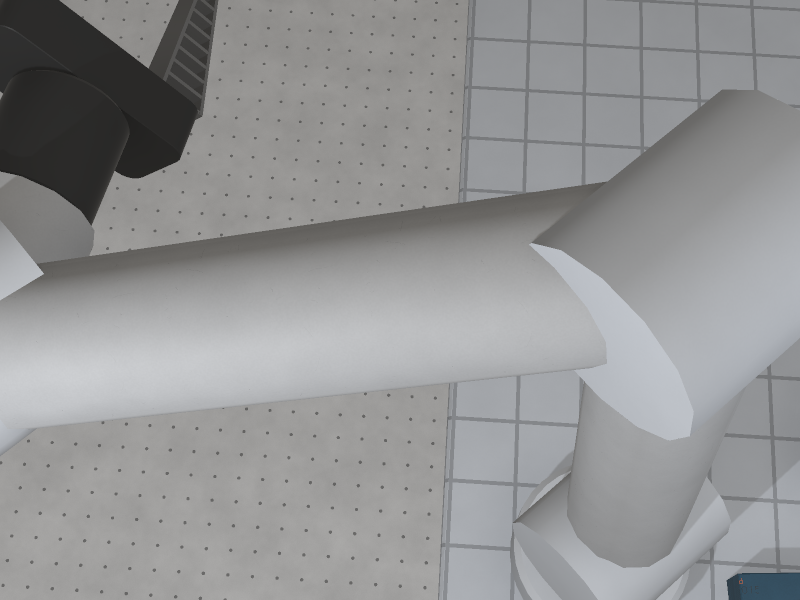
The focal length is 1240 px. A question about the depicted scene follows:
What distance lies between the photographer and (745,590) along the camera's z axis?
2.516 feet

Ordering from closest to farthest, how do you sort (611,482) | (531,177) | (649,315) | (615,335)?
(649,315)
(615,335)
(611,482)
(531,177)

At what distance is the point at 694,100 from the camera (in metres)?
0.927

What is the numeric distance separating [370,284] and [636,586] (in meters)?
0.326

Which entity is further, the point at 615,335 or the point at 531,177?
the point at 531,177

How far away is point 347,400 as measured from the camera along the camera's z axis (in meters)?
1.488

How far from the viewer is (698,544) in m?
0.690

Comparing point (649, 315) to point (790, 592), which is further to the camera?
point (790, 592)

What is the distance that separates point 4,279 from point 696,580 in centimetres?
51.0

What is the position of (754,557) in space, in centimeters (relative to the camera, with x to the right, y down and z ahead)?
(22.9, 16.7, 80.4)

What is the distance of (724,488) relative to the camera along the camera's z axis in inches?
32.29

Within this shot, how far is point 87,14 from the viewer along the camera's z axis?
168.3cm

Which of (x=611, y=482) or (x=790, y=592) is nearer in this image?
(x=611, y=482)

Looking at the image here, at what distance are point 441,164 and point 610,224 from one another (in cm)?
121.6

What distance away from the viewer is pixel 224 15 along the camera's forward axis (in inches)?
66.30

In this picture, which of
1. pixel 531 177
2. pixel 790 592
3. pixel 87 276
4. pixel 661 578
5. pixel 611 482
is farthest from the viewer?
pixel 531 177

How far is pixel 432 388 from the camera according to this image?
1494 mm

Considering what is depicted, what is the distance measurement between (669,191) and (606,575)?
32.4 centimetres

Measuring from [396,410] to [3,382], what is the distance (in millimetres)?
1037

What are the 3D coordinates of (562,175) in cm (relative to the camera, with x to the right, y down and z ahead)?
(11.8, -9.1, 90.3)

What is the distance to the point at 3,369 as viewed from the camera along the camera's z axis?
460mm

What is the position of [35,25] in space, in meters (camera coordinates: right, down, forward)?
(-0.155, -0.117, 0.528)

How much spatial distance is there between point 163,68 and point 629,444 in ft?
0.924
